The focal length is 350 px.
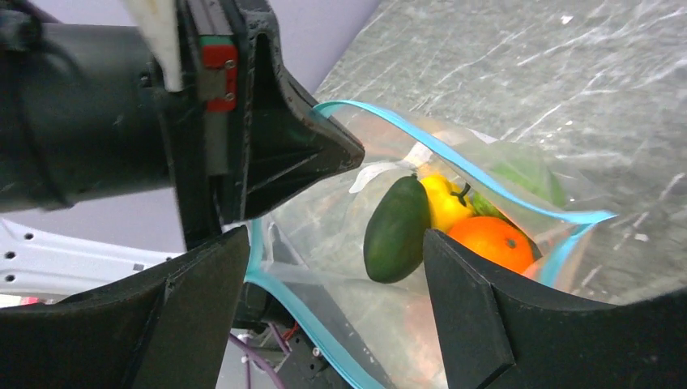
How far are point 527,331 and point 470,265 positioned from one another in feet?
0.118

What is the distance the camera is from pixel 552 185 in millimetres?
333

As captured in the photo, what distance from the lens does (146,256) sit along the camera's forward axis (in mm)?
339

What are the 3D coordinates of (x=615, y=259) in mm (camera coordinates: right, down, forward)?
(223, 56, 292)

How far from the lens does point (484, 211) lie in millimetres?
301

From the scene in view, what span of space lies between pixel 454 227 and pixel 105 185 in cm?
25.0

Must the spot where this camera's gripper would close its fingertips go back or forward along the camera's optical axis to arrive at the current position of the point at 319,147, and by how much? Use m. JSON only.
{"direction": "forward", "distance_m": 0.023}

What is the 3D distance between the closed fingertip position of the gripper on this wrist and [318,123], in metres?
0.052

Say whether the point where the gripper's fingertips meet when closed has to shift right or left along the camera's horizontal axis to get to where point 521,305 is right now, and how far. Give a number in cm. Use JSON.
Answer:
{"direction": "right", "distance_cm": 3.9}

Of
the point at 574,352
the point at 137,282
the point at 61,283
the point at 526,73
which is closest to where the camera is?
the point at 574,352

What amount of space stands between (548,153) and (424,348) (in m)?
0.236

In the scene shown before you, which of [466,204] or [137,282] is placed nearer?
[137,282]

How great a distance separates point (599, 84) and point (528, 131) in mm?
78

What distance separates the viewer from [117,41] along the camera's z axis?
0.104 m

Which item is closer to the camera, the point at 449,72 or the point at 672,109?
the point at 672,109

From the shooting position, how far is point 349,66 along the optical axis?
60.6 centimetres

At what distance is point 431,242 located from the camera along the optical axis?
0.444 feet

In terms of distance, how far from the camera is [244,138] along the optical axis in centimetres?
11.7

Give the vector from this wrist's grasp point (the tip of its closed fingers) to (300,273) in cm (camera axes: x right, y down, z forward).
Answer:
(-6.4, 9.5, 34.8)

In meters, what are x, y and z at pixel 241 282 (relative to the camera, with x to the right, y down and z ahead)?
(-0.044, 0.036, 0.141)

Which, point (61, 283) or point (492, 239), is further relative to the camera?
point (61, 283)

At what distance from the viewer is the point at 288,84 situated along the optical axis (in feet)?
0.431

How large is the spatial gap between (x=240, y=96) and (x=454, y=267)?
0.267 ft

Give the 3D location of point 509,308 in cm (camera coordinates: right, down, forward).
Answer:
(3.2, 2.3, 7.1)

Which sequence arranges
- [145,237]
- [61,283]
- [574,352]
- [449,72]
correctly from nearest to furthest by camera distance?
[574,352], [61,283], [449,72], [145,237]

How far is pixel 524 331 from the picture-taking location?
6.5cm

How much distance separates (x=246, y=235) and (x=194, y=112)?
0.218 ft
